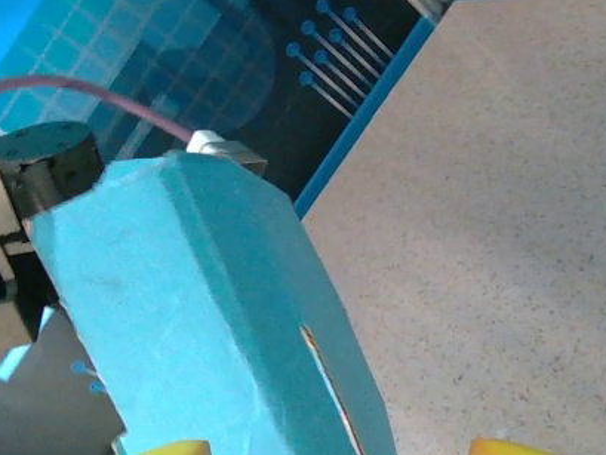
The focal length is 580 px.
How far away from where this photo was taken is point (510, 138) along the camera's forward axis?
1.903 feet

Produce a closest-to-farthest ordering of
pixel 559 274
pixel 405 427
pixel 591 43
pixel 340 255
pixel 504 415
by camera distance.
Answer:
pixel 504 415, pixel 559 274, pixel 405 427, pixel 591 43, pixel 340 255

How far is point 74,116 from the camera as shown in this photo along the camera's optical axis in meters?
0.737

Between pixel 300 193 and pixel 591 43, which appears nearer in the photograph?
pixel 591 43

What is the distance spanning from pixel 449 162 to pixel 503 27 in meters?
0.193

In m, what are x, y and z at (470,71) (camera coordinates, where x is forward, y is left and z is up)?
(0.693, -0.201, 0.186)

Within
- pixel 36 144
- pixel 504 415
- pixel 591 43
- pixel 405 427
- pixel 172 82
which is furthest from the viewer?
pixel 172 82

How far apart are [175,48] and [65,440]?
0.578m

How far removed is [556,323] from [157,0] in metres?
0.599

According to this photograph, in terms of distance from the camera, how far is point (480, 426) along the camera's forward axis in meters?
0.434

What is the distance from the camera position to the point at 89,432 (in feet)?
2.815

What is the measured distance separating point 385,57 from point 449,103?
0.723ft

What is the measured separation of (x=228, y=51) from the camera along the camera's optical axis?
0.787 meters

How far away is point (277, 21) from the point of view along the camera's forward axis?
801 mm

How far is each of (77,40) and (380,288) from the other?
46.6cm

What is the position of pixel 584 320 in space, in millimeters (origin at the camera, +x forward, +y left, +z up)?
(414, -207, -69)

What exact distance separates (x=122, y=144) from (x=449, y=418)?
0.537 meters

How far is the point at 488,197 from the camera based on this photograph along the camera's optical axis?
0.559 meters

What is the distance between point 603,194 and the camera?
1.506 ft

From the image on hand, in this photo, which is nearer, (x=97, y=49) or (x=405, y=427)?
(x=405, y=427)

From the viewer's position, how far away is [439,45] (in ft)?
2.567

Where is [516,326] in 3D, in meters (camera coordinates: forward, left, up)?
(0.458, -0.173, -0.080)

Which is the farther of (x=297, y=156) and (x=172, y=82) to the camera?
(x=297, y=156)
